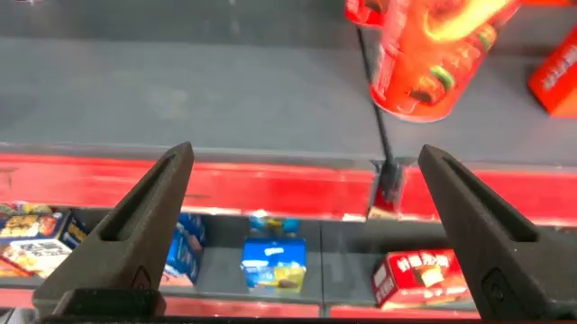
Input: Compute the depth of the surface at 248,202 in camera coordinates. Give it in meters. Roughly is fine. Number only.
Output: 0.20
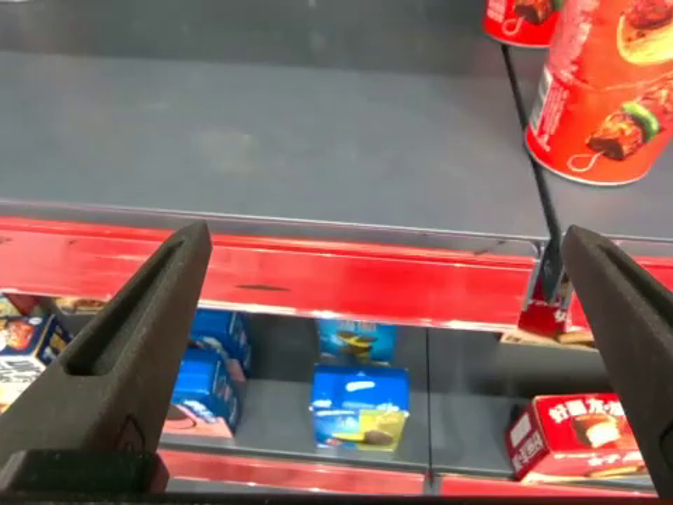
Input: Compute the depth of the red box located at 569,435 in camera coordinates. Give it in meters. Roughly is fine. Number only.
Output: 0.43
